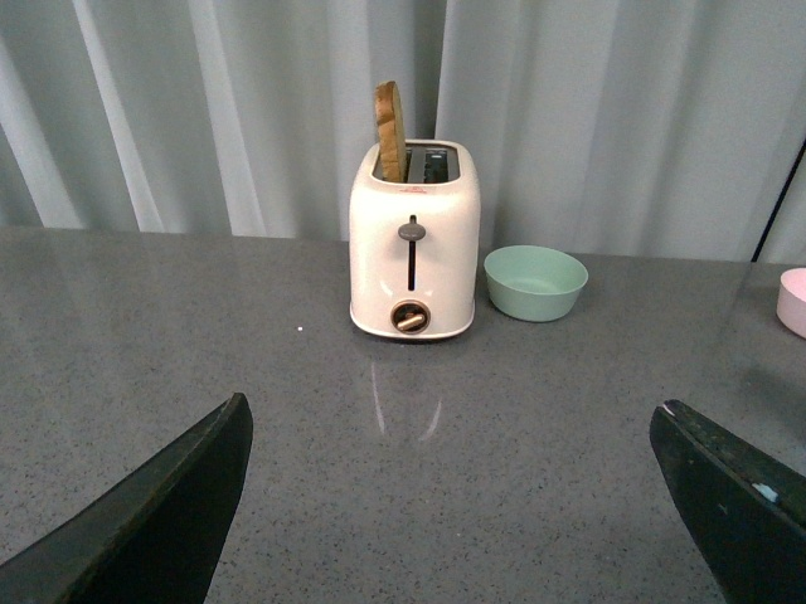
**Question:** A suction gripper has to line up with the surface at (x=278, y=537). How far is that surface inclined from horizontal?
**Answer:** 0°

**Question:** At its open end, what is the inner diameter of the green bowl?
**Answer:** 12.2 cm

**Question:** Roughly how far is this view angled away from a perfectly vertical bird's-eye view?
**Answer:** 60°

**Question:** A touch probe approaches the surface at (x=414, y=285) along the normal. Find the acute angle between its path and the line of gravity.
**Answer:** 89°

